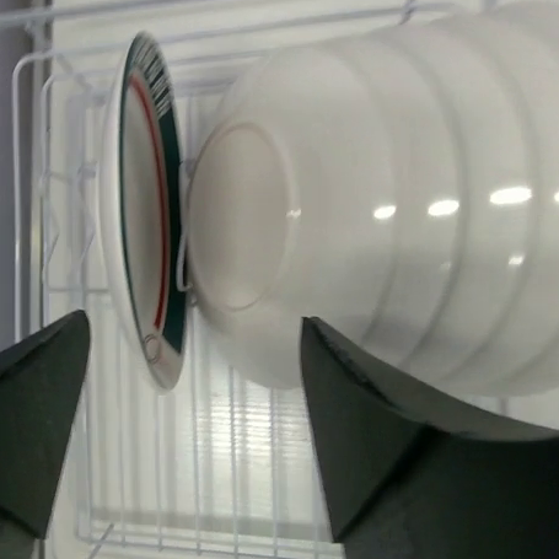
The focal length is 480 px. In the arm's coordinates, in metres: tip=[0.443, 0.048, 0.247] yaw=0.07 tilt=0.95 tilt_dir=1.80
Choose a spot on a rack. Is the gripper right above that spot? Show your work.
Rack: pixel (202, 469)
Where the gripper would land: (250, 309)
Gap right in the image ~ -0.057 m
Gap up in the image ~ -0.135 m
Image right, in the arm's axes = (cos(yaw), sin(yaw)) = (cos(0.07), sin(0.07)) = (0.998, 0.070)
Image up, in the arm's axes = (-sin(yaw), cos(yaw)) = (-0.070, 0.998)
Move = gap right * image right + gap up * image up = -0.057 * (0.998, 0.070) + (-0.135) * (-0.070, 0.998) = (-0.047, -0.139) m
Target = tip + move = (0.443, 0.048) + (-0.047, -0.139) = (0.396, -0.091) m
Distance to move = sqrt((-0.047)**2 + (-0.139)**2) = 0.147 m
Lined up (within 0.02 m)? 0.147 >= 0.02, so no
